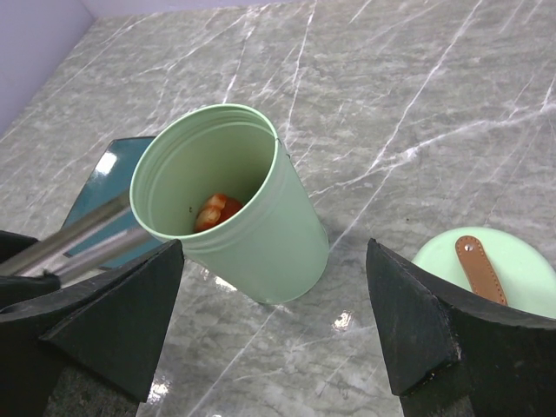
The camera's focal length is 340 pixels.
[INFO] the lid near (521,269) depth value: 25cm
[INFO] distance from camera to the surface at (364,212): 34cm
[INFO] farther from viewpoint the surface at (436,31) vs the surface at (62,106): the surface at (62,106)
[INFO] closer to camera (the surface at (532,122) vs the surface at (207,95)): the surface at (532,122)
[INFO] farther object (the surface at (142,109) | the surface at (339,364)): the surface at (142,109)
[INFO] real distance the surface at (207,95) to the lid near (521,269): 44cm
